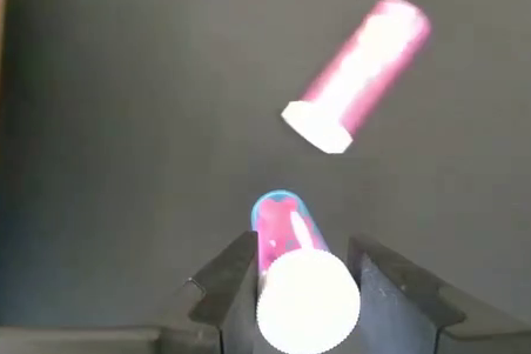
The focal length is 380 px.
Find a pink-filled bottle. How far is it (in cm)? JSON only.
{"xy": [328, 114], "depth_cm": 15.2}
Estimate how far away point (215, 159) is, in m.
0.172
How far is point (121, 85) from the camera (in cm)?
16.2
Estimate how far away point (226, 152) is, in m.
0.172
